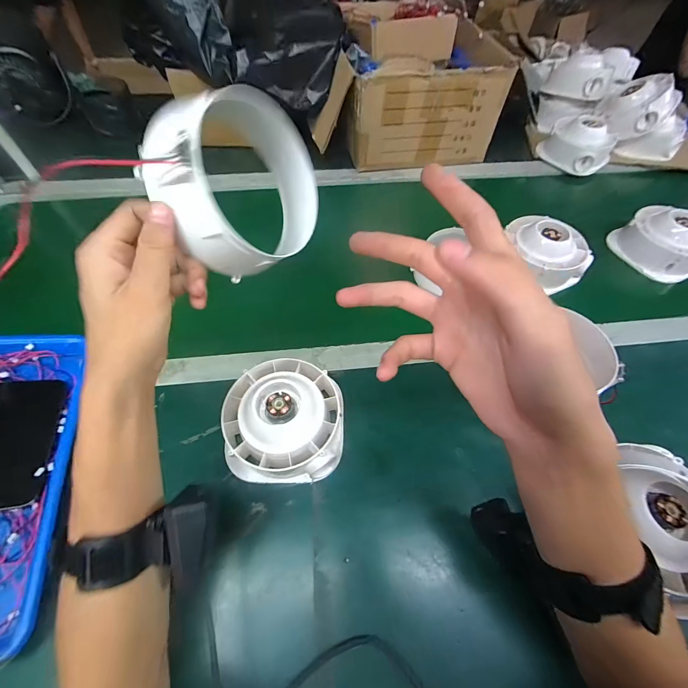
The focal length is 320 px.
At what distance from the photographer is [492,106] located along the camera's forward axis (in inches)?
24.34

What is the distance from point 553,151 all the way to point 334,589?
90.1 cm

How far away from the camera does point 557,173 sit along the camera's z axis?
707mm

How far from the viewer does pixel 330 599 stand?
0.31 meters

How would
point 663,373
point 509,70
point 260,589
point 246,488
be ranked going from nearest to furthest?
point 260,589 → point 246,488 → point 663,373 → point 509,70

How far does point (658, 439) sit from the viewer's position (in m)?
0.46

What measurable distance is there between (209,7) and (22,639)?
0.81m

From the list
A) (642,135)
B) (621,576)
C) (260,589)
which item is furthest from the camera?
(642,135)

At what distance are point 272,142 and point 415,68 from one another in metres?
0.43

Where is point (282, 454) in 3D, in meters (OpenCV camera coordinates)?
(-0.065, 0.116, 0.340)

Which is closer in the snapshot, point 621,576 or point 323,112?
point 621,576

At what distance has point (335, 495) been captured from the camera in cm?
36.3

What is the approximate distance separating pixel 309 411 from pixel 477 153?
673mm

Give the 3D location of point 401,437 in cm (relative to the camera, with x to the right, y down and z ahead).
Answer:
(7.1, 11.5, 40.1)

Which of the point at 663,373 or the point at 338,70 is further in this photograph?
the point at 338,70

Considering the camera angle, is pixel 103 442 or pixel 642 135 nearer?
pixel 103 442

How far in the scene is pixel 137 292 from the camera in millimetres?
211

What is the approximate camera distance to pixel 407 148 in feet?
2.15

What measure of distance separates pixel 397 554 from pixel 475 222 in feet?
1.09

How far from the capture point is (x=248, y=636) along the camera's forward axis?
0.30 meters

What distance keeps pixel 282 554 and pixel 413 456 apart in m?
0.18

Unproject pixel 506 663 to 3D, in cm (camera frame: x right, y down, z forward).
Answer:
(14.5, 28.5, 28.9)

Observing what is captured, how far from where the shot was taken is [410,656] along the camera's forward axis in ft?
0.96
